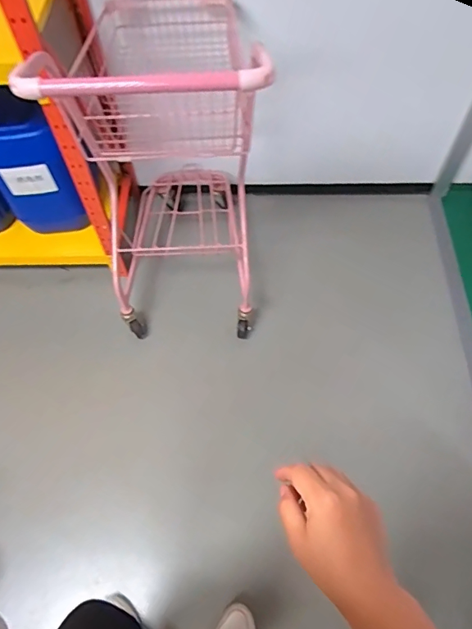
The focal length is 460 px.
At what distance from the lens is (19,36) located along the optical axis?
0.957 metres

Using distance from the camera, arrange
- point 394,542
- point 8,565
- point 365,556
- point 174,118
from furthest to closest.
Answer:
1. point 394,542
2. point 8,565
3. point 174,118
4. point 365,556

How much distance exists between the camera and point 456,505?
1392mm

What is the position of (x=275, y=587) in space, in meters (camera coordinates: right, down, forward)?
(0.105, 0.726, 1.196)

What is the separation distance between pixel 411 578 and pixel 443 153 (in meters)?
1.470

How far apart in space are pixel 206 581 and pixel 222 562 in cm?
6.4

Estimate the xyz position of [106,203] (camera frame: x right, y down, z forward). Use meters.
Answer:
(-0.397, -0.339, 1.402)

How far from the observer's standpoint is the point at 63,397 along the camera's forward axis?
1.635m

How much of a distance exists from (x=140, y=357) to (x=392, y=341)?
87.9cm

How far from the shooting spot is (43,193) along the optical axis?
57.21 inches

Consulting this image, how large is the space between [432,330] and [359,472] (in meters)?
0.552

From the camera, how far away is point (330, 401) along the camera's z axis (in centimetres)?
161.3

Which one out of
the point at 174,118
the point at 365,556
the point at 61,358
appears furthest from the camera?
the point at 61,358

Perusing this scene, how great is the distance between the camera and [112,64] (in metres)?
1.330

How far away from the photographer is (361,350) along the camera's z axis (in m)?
1.600

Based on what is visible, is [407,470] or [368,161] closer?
[407,470]

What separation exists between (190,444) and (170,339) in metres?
0.368

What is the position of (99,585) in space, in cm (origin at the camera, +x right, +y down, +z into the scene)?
(-38.6, 76.7, 125.1)

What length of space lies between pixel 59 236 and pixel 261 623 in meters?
1.371

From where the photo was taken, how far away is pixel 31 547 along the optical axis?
1334mm

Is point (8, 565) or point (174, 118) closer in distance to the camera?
point (174, 118)

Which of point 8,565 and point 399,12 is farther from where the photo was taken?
point 399,12

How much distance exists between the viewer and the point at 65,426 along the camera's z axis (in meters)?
1.595
